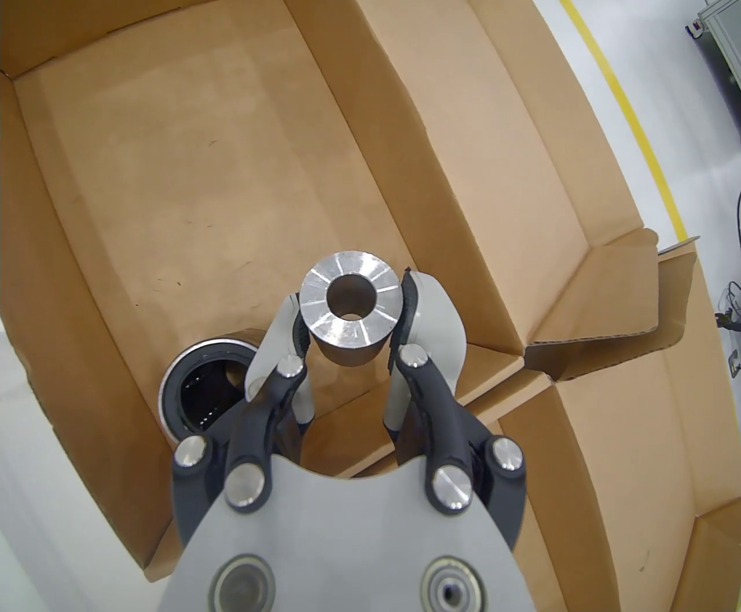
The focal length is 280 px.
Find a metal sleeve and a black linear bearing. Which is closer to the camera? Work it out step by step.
Metal sleeve: pixel (347, 344), depth ≈ 10.1 cm
Black linear bearing: pixel (203, 386), depth ≈ 12.2 cm
Comparison: 10.1 < 12.2
Closer to the camera: metal sleeve
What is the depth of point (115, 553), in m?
0.165
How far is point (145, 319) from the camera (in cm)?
17.1
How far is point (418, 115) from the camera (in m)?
0.139
